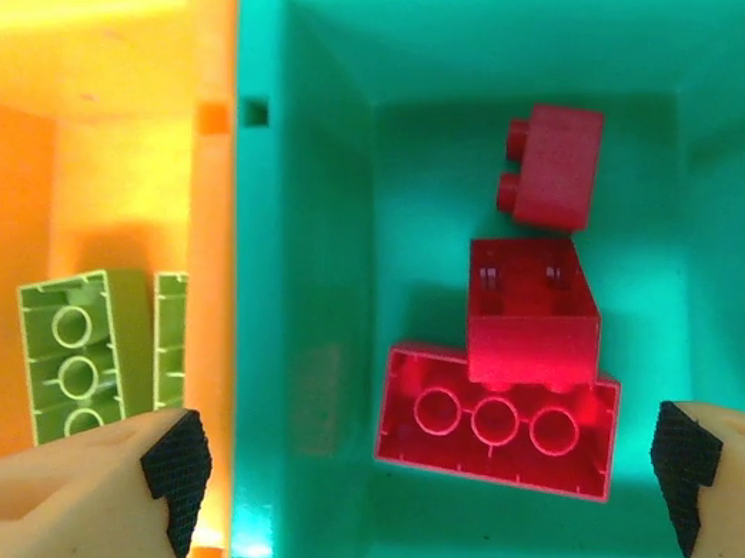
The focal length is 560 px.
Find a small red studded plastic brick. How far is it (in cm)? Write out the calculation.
Position in the image: (531, 308)
Opposite edges: (468, 313), (598, 313)
Size in pixels = 598 - 468 = 130 px
Real size ≈ 3.1 cm
Depth = focal length · real size / size in pixels = 560 · 3.1 / 130 = 13.4 cm
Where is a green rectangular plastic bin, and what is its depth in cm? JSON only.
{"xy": [720, 37], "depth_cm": 13.1}
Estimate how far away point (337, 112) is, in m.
0.147
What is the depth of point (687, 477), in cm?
8.4
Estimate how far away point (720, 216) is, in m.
0.151
